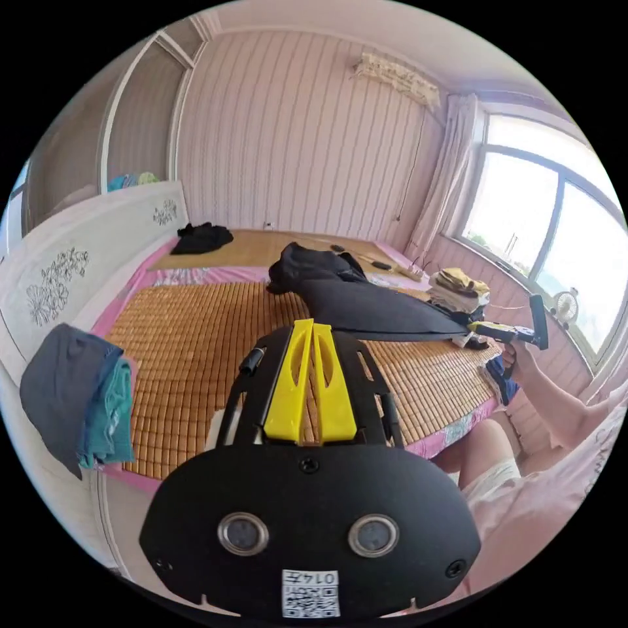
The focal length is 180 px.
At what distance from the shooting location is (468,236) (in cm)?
181.1

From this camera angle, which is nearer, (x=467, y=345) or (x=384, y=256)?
(x=467, y=345)

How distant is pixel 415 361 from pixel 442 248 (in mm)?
2154

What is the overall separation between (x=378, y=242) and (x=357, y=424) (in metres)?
2.632

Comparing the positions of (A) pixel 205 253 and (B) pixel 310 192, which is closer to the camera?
(A) pixel 205 253

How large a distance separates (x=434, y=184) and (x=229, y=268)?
2.680 m

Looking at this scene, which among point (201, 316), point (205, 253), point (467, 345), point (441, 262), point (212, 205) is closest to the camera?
point (201, 316)

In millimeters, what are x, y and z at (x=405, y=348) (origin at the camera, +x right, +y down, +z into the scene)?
(417, 136, 793)

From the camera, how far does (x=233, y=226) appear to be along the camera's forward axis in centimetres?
184.7

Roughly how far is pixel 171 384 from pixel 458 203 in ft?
10.065

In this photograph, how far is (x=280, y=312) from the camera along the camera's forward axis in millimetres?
843

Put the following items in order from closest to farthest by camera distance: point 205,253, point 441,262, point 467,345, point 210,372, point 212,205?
1. point 210,372
2. point 467,345
3. point 205,253
4. point 212,205
5. point 441,262

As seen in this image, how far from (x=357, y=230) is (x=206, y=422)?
2452 mm

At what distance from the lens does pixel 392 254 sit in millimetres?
1998

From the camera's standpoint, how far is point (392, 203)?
6.592 ft

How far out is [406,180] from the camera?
1794 mm

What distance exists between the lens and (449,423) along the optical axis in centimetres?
51.4

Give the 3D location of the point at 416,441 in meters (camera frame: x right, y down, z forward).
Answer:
(0.320, 0.388, 0.462)

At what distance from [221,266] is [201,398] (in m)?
0.930

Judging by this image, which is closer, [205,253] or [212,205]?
[205,253]

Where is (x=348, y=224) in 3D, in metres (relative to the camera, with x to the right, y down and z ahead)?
(0.405, -1.203, 2.123)

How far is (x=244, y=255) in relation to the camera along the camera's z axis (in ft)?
4.262

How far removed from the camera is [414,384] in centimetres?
63.7
